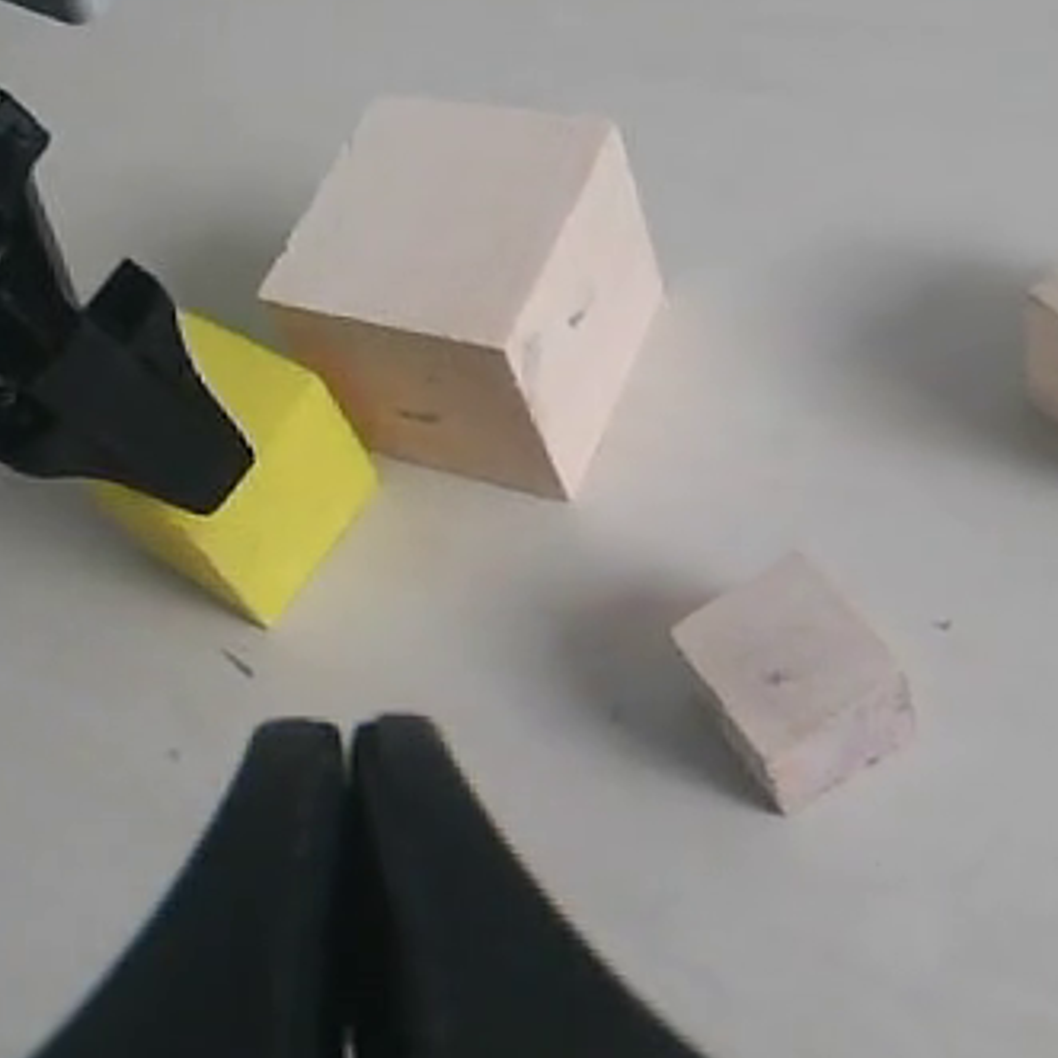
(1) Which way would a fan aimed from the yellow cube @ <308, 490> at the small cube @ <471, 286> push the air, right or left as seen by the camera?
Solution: right
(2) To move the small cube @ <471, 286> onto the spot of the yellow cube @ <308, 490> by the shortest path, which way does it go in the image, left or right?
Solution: left
